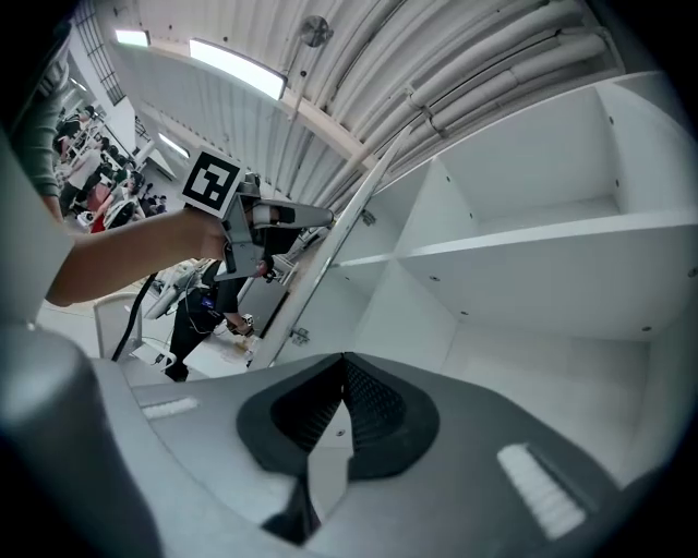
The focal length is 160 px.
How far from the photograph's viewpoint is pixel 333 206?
190.5 centimetres

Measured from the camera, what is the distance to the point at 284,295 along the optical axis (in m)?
2.549

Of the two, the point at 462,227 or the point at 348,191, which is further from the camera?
the point at 348,191

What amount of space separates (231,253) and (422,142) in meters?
1.165

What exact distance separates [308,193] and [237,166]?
2787 millimetres

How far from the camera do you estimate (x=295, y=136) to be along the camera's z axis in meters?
1.586

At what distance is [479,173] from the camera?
31.3 centimetres

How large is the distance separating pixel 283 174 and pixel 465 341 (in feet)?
10.002

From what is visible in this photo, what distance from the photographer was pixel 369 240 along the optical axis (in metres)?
0.572

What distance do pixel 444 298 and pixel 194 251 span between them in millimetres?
394

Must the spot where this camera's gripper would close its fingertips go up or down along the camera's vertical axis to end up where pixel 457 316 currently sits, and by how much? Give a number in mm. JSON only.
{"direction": "down", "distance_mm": 36}

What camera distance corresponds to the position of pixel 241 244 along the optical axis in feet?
0.612

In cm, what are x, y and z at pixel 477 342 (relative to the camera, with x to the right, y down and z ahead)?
(26.2, 13.7, 27.0)

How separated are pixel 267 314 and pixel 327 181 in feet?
7.083

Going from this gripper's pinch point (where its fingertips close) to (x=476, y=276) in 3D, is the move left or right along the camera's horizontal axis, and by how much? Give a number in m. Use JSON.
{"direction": "right", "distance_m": 0.172}

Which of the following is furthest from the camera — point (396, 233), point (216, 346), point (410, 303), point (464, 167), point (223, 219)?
point (216, 346)

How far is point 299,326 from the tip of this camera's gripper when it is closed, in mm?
351

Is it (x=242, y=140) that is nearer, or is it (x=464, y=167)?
(x=464, y=167)

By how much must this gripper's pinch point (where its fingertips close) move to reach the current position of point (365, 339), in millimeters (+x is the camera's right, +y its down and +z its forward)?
(33, 39, 119)

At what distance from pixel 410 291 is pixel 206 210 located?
303 millimetres

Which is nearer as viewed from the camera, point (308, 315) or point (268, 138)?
point (308, 315)

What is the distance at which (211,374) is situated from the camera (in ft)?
2.733

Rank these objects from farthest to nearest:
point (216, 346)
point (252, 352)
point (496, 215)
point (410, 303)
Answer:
point (252, 352) > point (216, 346) > point (496, 215) > point (410, 303)

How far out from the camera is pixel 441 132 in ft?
2.257

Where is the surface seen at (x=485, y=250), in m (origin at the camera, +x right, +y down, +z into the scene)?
(0.143, -0.026, 0.141)

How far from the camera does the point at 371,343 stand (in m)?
0.229

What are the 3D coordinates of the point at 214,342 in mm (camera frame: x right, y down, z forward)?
(-1179, 600, 1169)
